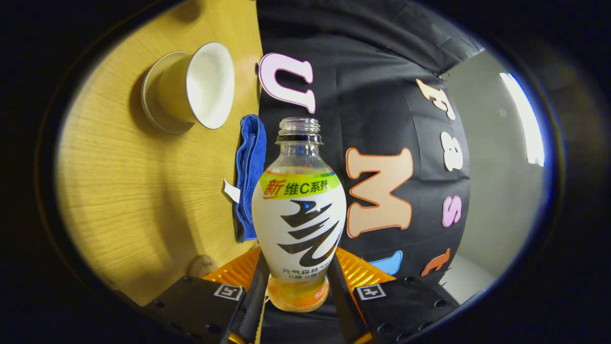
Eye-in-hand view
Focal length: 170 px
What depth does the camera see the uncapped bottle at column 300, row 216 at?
Somewhere near 8.1 cm.
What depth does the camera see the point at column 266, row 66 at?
Somewhere near 53.4 cm.
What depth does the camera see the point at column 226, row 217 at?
Somewhere near 33.9 cm.
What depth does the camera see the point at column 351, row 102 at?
Somewhere near 69.9 cm.
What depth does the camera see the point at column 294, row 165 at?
Somewhere near 9.3 cm.
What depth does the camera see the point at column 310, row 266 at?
Somewhere near 9.0 cm.
